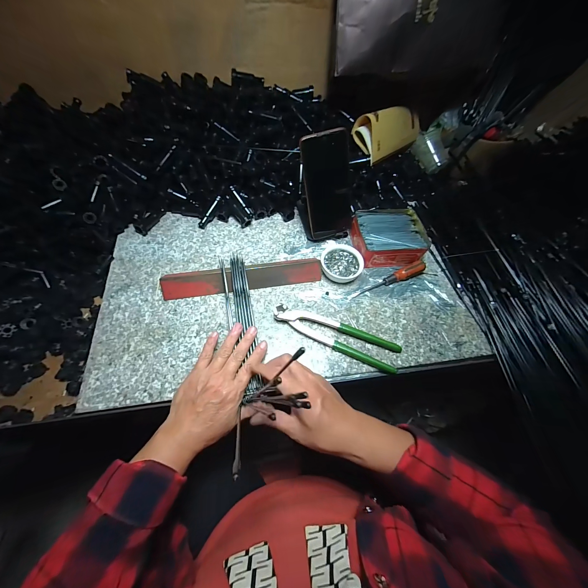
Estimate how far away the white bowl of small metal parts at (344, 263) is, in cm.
44.7
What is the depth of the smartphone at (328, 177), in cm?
42.9
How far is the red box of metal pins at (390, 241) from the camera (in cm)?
47.4
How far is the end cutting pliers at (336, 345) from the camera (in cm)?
38.9
